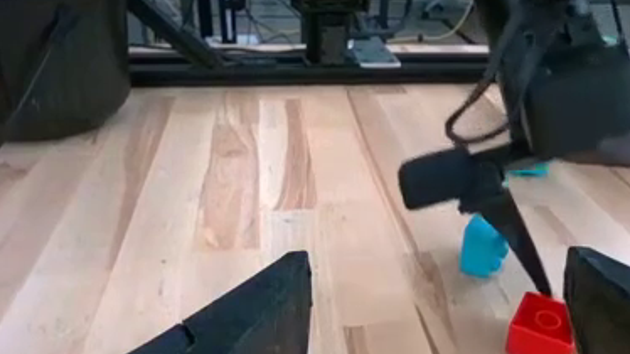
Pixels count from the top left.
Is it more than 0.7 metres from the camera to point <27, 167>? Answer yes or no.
no
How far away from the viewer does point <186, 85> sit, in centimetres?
65.4 centimetres
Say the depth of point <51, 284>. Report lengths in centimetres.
34.4 centimetres
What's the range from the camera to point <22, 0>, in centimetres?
44.6 centimetres
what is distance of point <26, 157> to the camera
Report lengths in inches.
19.5 inches
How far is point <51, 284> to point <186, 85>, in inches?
13.9 inches
